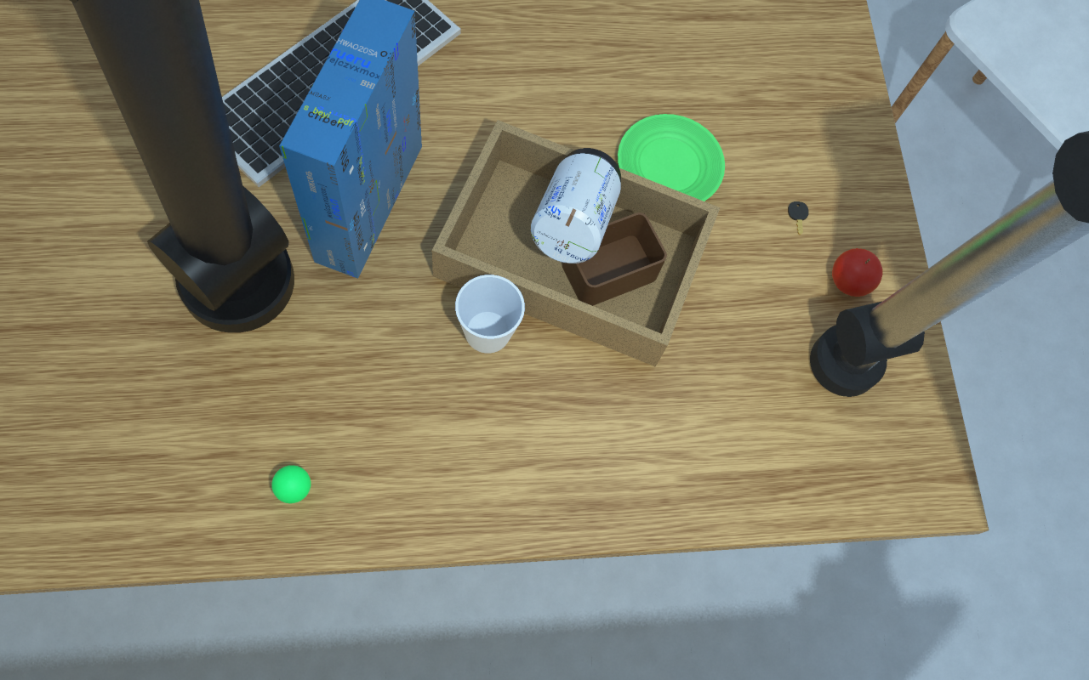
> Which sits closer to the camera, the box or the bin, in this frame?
the box
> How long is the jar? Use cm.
It measures roughly 14.6 cm.
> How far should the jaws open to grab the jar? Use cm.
I'd say 8.1 cm.
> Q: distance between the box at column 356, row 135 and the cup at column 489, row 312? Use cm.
About 30.1 cm, straight-line.
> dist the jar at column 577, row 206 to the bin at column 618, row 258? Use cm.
I get 16.8 cm.
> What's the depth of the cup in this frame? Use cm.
I'd say 122.6 cm.
